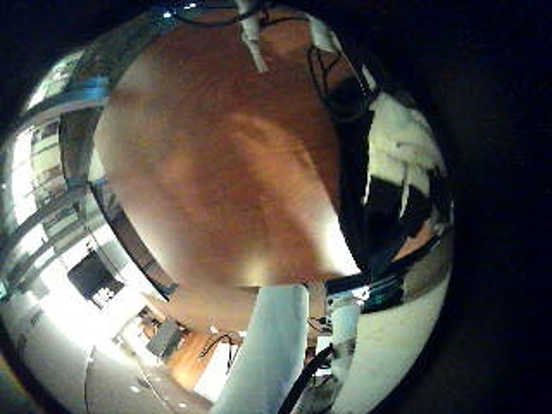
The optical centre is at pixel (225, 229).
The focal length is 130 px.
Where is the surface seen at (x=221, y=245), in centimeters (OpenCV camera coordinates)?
(-0.6, 3.1, 24.6)

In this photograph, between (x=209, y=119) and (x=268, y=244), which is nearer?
(x=209, y=119)

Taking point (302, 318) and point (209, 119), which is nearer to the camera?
point (209, 119)

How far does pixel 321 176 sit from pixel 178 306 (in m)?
3.940

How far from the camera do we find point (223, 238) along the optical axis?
236 mm

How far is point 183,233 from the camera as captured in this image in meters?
0.271

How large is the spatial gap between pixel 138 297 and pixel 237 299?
242.99 inches

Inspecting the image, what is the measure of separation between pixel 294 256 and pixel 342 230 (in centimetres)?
9.2

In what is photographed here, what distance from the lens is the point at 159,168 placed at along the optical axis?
0.210 m

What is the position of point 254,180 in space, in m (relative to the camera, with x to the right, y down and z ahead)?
(0.040, -0.066, 0.163)

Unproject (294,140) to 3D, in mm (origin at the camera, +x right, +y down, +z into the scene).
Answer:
(81, -103, 120)

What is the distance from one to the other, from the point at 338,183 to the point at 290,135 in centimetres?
8.3

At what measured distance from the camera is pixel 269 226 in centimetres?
18.8

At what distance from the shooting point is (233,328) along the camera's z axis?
2.519m

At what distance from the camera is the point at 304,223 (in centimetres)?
16.4

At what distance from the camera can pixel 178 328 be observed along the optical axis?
4.467 metres

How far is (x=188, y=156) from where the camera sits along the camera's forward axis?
179mm

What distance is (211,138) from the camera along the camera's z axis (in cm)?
15.4

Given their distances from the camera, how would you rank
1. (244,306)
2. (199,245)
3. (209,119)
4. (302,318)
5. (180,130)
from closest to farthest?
(209,119) < (180,130) < (199,245) < (302,318) < (244,306)

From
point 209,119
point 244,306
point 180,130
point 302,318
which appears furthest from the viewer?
point 244,306

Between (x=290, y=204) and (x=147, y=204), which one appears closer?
(x=290, y=204)

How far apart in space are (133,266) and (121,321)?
7.600 m

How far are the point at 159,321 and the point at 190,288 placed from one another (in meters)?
7.010
